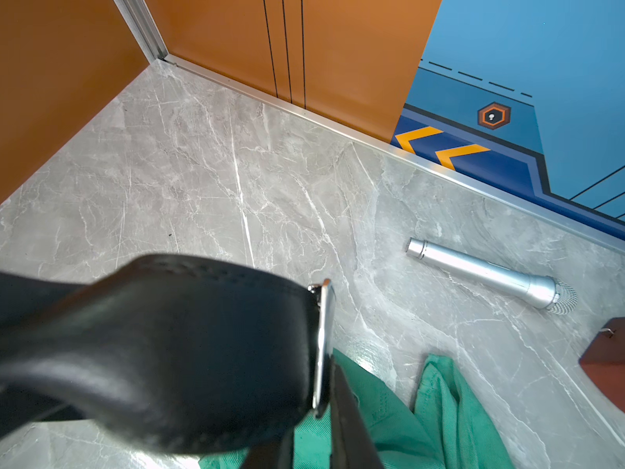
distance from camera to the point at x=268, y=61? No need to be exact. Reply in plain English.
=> 21 inches or so.
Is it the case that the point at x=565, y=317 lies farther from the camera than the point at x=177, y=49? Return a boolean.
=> False
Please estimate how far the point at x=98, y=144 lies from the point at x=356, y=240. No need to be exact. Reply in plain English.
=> Roughly 21 inches in a straight line.
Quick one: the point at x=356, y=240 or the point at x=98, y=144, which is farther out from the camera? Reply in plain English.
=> Looks like the point at x=98, y=144.
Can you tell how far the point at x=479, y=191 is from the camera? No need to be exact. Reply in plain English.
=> About 19 inches.
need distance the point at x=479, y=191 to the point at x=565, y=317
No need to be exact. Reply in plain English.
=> Approximately 9 inches.
